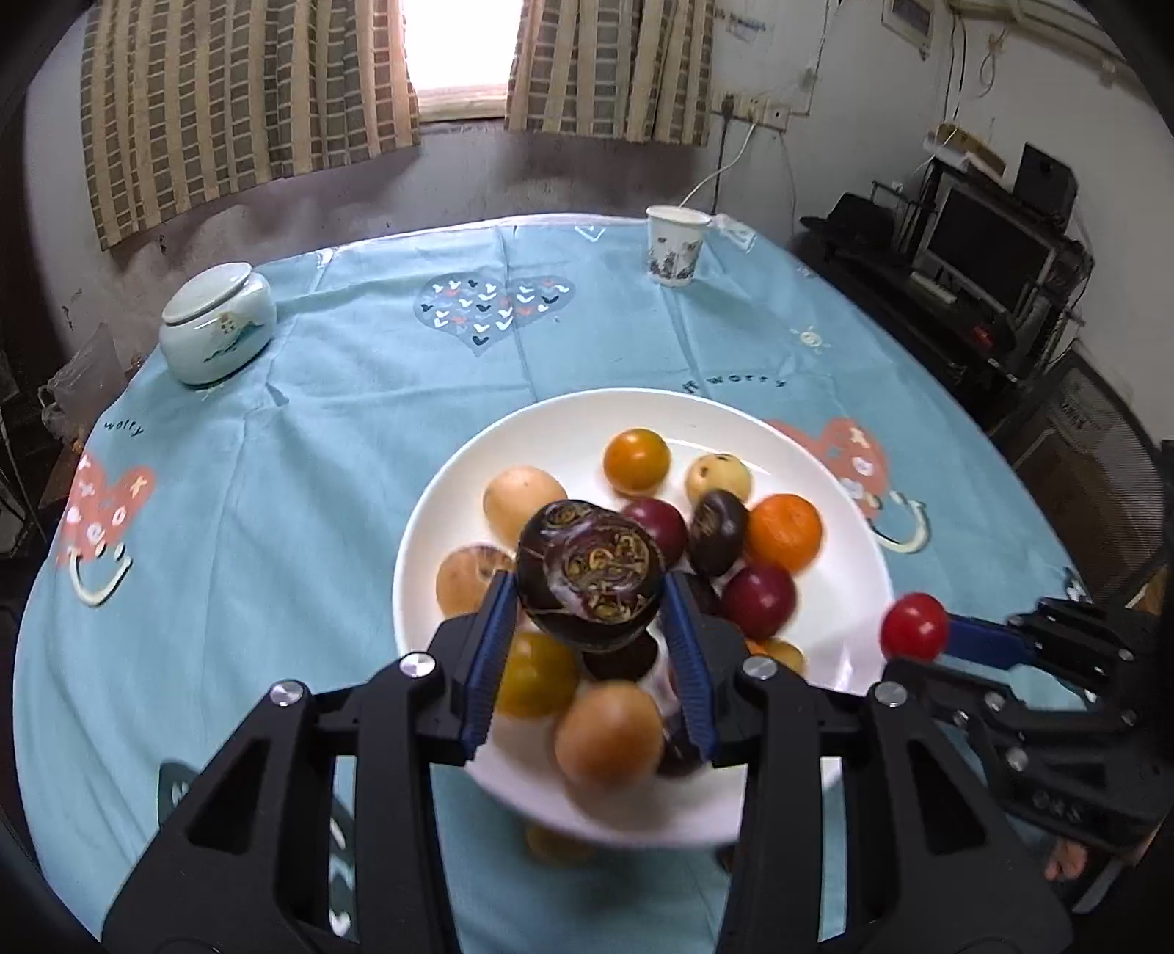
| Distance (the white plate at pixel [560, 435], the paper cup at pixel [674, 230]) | 12 inches |
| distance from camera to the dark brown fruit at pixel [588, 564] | 4 inches |
